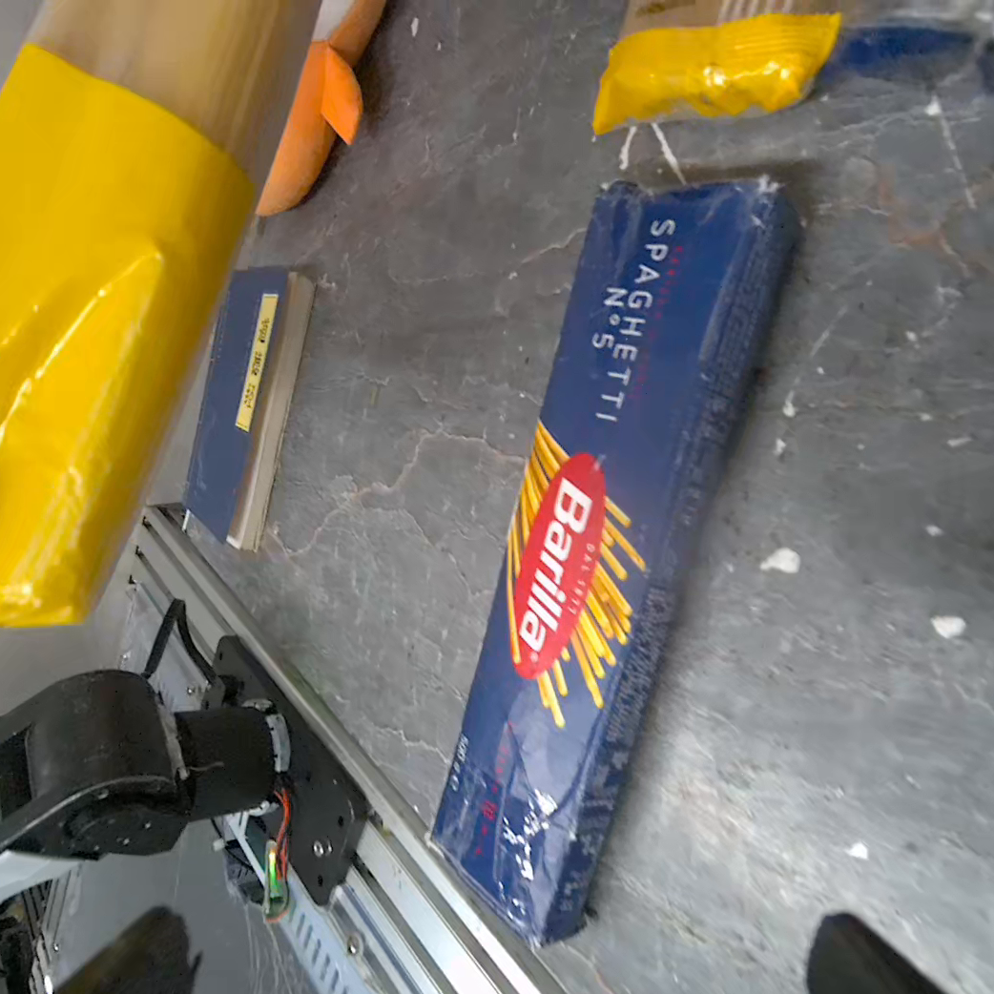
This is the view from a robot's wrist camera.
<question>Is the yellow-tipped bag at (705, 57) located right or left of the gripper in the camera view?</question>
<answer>right</answer>
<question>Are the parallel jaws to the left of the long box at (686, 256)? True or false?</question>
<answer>true</answer>
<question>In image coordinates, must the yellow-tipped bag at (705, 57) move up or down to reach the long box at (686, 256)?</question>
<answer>down</answer>
